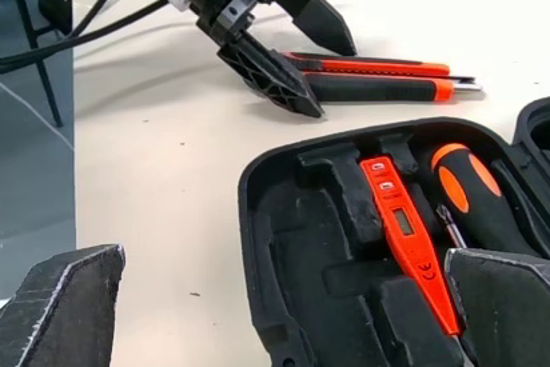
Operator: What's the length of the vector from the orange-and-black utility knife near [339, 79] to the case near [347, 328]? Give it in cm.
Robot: 17.6
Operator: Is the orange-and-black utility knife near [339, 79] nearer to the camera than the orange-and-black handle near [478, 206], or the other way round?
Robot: orange-and-black handle
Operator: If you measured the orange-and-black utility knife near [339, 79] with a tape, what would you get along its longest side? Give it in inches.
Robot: 4.3
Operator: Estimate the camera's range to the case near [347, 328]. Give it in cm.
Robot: 23.1
